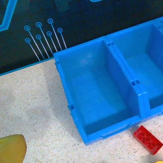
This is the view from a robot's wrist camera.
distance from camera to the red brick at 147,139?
Around 34.2cm.
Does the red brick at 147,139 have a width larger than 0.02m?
Yes.
